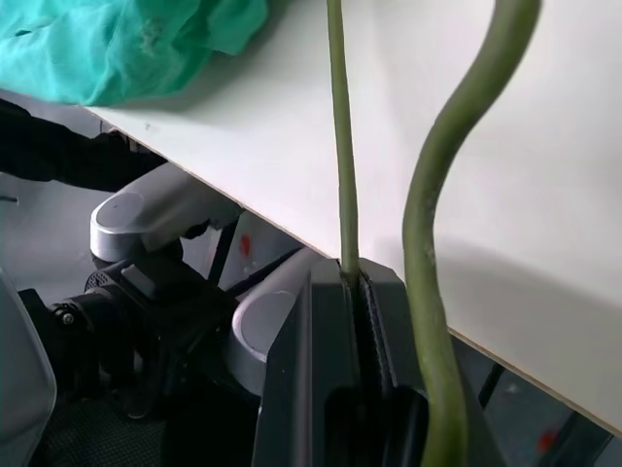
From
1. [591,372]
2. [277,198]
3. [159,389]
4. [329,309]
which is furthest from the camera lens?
[159,389]

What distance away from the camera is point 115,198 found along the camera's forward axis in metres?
0.403

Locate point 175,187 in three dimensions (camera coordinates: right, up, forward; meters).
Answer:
(-0.149, 0.052, 0.427)

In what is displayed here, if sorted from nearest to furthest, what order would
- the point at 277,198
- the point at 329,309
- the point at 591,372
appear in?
the point at 329,309 → the point at 591,372 → the point at 277,198

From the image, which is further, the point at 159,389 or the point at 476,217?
the point at 159,389

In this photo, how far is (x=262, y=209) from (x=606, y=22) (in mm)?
117

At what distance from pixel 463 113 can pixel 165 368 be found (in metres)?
0.270

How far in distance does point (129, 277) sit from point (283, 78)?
0.731ft

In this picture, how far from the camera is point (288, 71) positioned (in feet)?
0.461

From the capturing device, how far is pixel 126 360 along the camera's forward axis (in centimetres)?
26.9

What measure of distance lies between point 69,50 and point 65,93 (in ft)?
0.061

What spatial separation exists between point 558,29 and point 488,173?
0.127ft

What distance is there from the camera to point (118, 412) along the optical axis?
28.2cm

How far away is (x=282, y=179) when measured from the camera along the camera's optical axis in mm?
147

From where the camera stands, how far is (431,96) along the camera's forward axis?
0.370ft

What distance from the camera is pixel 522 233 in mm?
104

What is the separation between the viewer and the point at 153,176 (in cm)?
43.1

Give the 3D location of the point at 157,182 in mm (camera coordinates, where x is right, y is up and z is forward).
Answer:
(-168, 57, 424)

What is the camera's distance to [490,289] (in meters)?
0.109

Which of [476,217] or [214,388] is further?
[214,388]

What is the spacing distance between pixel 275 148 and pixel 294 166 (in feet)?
0.038

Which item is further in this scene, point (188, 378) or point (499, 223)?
point (188, 378)

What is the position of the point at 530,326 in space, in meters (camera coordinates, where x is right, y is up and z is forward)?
(0.060, -0.025, 0.104)
